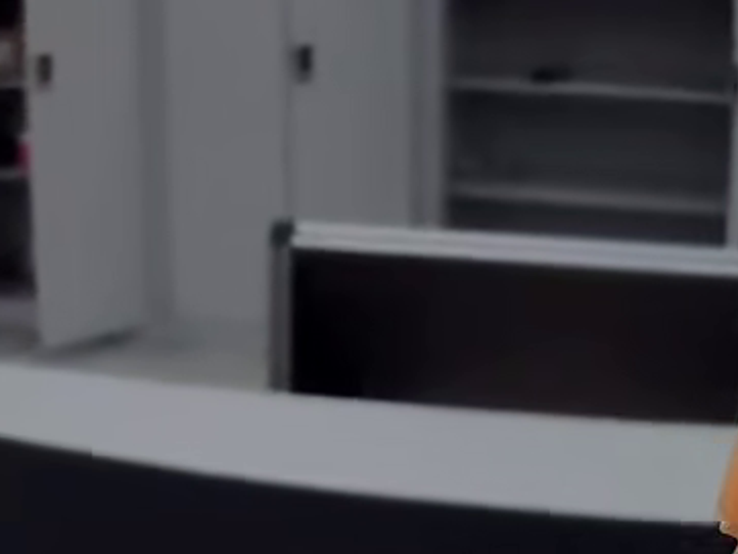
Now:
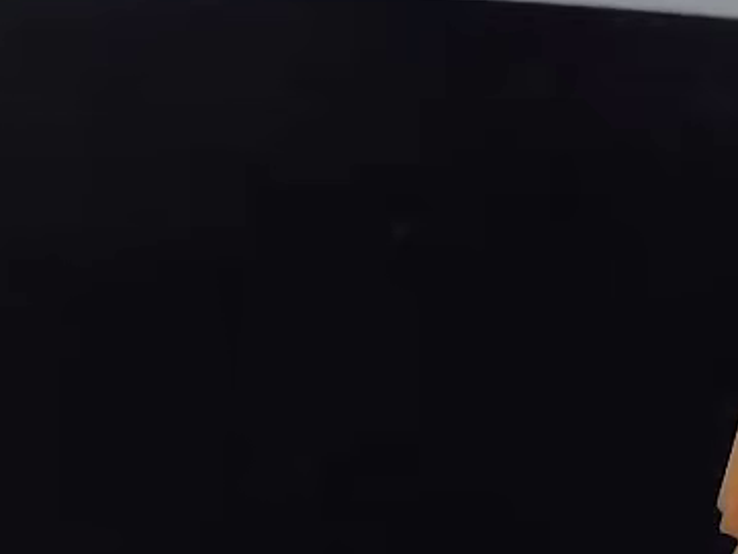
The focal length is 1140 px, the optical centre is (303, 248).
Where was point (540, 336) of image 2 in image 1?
out of view
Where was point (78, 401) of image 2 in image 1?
out of view
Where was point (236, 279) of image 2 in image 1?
out of view
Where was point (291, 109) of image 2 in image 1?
out of view
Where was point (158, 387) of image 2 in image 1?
out of view
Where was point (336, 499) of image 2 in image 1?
out of view
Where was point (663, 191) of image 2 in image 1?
out of view
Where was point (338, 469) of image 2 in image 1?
out of view
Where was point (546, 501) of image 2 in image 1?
out of view
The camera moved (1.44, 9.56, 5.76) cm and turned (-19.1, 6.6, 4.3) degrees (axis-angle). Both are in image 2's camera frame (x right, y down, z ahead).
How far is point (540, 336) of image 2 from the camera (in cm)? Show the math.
Match in image 1: out of view, so can't triangulate
Estimated depth: about 46.7 cm
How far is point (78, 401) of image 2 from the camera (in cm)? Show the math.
Match in image 1: out of view, so can't triangulate
Estimated depth: about 43.5 cm
